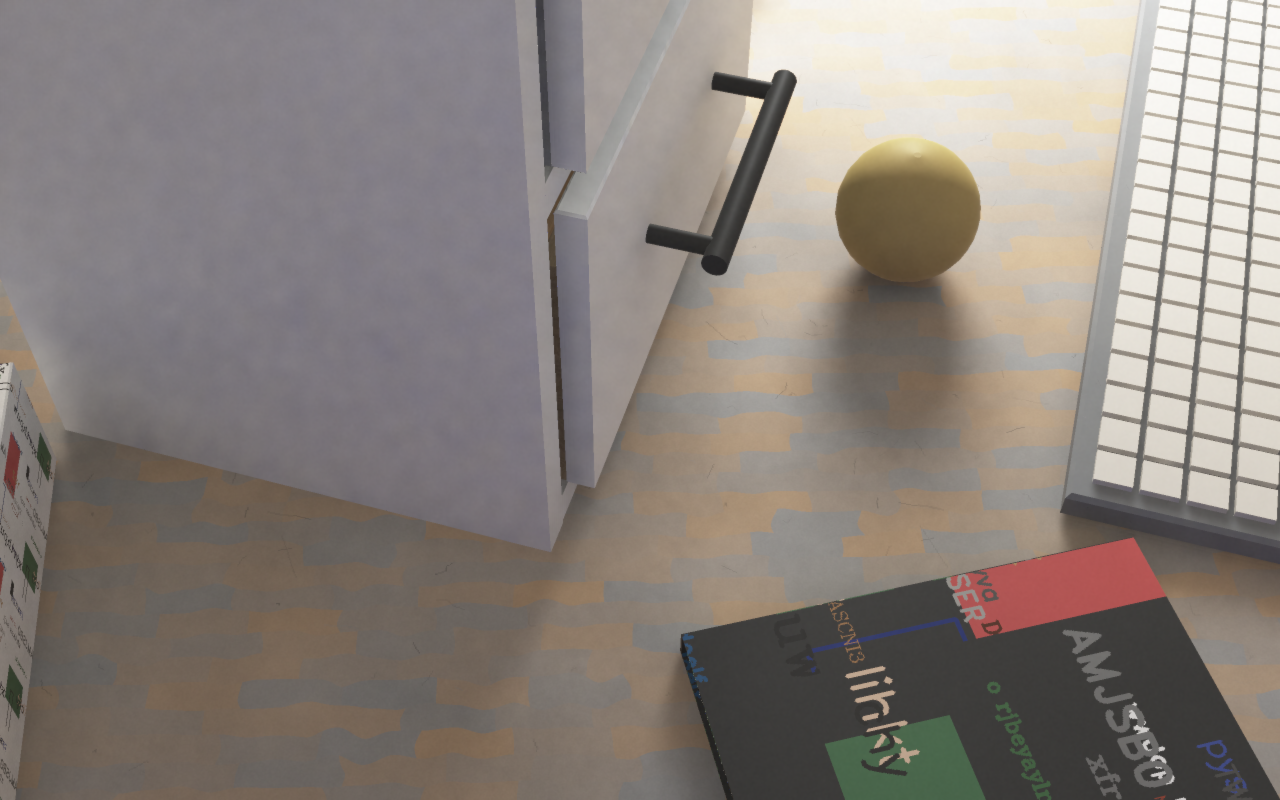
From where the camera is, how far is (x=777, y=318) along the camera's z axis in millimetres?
724

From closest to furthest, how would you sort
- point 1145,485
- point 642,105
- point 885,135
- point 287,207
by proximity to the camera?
point 287,207 < point 642,105 < point 1145,485 < point 885,135

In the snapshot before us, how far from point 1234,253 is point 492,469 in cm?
36.9

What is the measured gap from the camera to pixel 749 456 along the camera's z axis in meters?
0.671

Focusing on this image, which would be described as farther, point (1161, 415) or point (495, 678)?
point (1161, 415)

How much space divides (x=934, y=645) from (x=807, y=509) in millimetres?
86

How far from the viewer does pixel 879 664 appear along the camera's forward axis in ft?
1.936

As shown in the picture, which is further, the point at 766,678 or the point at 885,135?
the point at 885,135

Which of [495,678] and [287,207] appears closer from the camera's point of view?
[287,207]

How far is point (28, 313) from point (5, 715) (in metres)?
0.159

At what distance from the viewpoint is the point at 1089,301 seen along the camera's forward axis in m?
0.733

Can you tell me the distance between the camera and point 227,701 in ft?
1.945

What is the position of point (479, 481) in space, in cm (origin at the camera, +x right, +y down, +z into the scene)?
(-6.3, 3.2, 61.5)

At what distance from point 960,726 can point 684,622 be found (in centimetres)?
11.4

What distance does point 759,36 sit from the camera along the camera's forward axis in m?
0.864

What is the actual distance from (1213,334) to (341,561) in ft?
1.290

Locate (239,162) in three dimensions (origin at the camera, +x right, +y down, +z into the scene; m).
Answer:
(-0.133, -0.079, 0.518)

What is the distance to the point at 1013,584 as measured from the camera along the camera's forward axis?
0.614m

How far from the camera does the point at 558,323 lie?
0.571 meters

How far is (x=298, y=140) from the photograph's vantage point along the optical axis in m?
0.502

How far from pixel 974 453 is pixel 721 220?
0.154m

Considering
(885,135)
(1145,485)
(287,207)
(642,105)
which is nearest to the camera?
(287,207)

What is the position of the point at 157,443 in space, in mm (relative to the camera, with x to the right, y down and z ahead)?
(-205, 19, 665)
